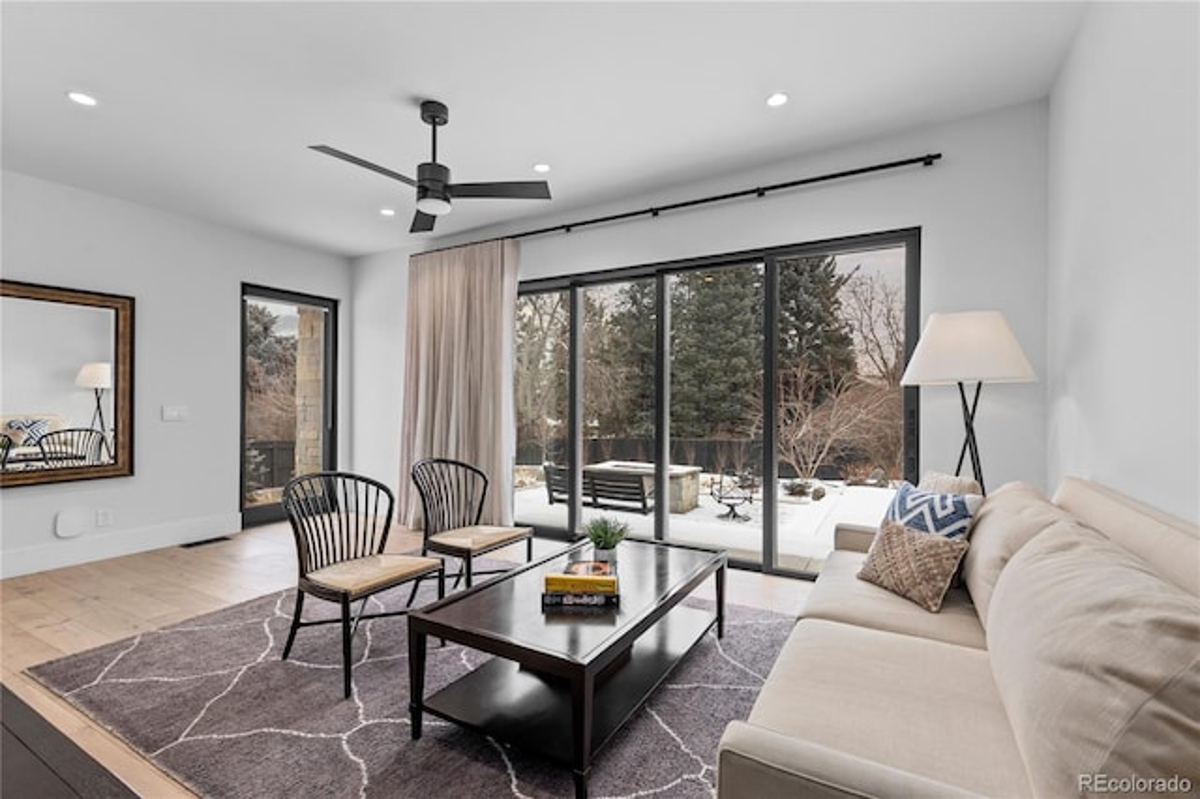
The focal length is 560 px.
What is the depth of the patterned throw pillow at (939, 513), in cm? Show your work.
Edge pixels: (890, 502), (974, 517)
Actual span ≈ 33.8 cm
Apparent span = √((974 − 890)² + (517 − 502)²) = 85 px
Distance = focal length × actual span ÷ apparent span = 560 × 33.8 ÷ 85 = 222.7 cm
